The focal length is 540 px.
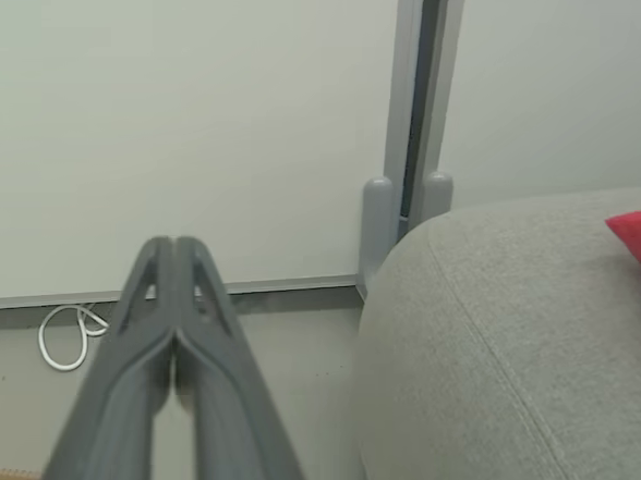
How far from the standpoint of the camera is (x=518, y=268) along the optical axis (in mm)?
397

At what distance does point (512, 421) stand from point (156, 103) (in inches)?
20.79

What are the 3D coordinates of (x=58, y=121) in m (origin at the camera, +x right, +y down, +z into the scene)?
(-0.337, -0.156, 0.632)

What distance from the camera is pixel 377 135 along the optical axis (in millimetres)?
737

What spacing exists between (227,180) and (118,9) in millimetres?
261

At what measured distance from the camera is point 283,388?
75.1cm

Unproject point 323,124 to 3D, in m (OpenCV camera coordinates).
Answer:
(0.001, -0.150, 0.713)

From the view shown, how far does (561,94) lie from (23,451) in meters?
0.82

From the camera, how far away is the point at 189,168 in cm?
70.4

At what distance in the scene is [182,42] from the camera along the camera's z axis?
0.62 metres

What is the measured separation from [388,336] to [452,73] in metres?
0.40

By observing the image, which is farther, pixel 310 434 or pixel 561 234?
pixel 310 434

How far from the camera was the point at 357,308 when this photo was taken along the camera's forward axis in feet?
2.97

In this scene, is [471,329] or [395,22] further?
[395,22]

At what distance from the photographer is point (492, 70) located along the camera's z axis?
0.72 m

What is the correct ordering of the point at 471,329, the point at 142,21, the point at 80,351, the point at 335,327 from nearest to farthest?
the point at 471,329, the point at 142,21, the point at 80,351, the point at 335,327

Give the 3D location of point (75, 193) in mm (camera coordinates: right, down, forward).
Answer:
(-338, -65, 687)

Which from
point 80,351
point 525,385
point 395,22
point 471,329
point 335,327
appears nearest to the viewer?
point 525,385

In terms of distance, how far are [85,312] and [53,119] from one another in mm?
358

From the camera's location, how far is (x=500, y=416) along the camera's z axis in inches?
12.49

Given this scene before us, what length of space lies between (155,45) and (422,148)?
1.237 feet

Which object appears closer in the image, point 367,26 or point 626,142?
point 367,26

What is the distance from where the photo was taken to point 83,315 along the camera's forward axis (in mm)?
834
